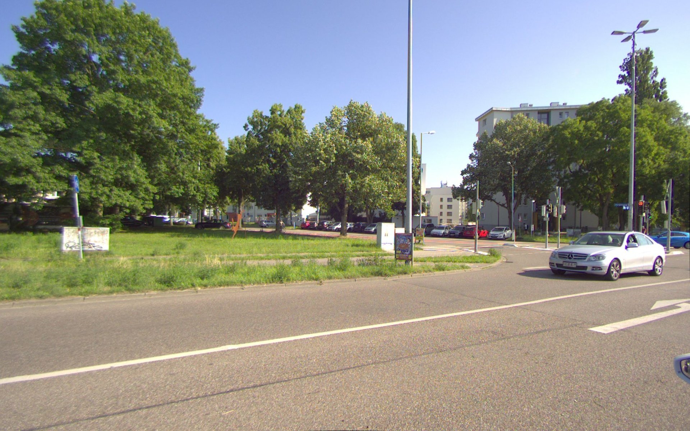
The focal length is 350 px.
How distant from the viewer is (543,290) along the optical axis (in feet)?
26.6

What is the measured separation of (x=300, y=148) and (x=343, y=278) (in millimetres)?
19681

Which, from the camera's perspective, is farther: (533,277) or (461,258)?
(461,258)

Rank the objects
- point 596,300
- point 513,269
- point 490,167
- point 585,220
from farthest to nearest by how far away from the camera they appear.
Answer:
1. point 585,220
2. point 490,167
3. point 513,269
4. point 596,300

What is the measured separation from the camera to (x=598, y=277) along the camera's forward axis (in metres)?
10.2

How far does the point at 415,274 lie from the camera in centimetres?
1070

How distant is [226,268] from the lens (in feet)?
31.9

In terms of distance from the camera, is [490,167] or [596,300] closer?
[596,300]

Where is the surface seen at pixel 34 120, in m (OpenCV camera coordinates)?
(-25.03, -7.53, 28.29)

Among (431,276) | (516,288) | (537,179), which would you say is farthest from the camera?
(537,179)

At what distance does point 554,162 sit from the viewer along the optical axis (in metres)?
48.5

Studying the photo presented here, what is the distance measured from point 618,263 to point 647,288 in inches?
87.3

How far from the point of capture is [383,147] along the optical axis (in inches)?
1145

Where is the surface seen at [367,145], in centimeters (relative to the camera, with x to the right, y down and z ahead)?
(157, -542, 2735)

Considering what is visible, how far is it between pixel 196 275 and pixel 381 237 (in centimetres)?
1451

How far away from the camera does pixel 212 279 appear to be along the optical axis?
8.13 m

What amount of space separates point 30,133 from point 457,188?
5223cm

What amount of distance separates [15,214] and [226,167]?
21021 mm

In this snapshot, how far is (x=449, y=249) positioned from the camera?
69.2ft

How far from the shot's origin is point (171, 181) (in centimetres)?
3533

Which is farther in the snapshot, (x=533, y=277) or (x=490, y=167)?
(x=490, y=167)

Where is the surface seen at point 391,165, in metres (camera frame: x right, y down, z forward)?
(3.93, -4.58, 31.91)

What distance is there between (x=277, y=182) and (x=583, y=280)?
102ft
